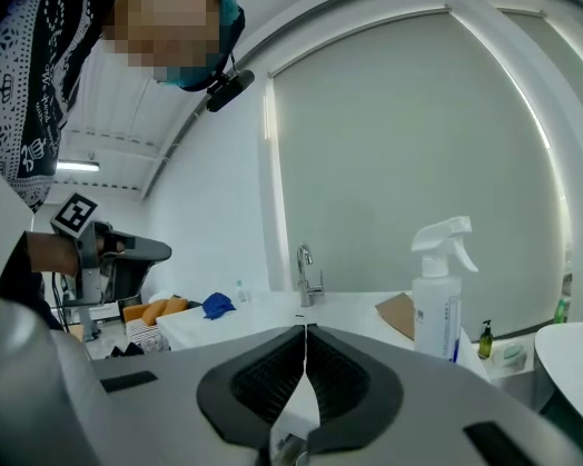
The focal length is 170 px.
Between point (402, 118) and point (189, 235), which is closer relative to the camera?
point (402, 118)

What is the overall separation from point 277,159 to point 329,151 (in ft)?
1.26

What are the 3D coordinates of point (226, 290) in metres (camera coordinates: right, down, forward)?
(-0.466, 0.404, 1.107)

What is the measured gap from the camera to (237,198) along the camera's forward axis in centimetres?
105.8

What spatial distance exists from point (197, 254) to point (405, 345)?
1568 millimetres

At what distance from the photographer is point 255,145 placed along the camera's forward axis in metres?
1.00

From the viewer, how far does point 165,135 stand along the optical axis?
1.97 meters

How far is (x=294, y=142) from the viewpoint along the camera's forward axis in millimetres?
1030

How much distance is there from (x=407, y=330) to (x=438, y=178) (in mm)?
661

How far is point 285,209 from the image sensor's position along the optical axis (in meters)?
1.04

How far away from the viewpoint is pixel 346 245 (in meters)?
0.80

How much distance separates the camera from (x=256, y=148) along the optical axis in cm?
99.2

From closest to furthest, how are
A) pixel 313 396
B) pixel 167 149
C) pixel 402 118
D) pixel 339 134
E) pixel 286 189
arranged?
pixel 313 396 < pixel 402 118 < pixel 339 134 < pixel 286 189 < pixel 167 149

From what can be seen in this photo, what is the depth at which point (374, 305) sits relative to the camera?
19.69 inches

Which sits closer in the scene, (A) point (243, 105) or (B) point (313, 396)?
(B) point (313, 396)

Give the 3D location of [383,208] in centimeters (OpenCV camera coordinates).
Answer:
(42.7, -11.9, 70.6)

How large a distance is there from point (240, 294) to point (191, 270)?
3.037 ft

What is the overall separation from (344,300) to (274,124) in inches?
49.79

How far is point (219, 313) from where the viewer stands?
67.9 cm

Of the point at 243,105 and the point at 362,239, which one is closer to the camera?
the point at 362,239

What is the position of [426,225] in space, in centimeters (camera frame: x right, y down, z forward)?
(58.7, -4.1, 59.3)

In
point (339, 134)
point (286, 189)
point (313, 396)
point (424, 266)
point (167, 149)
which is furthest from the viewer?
point (167, 149)

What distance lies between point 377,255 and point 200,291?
1.44m
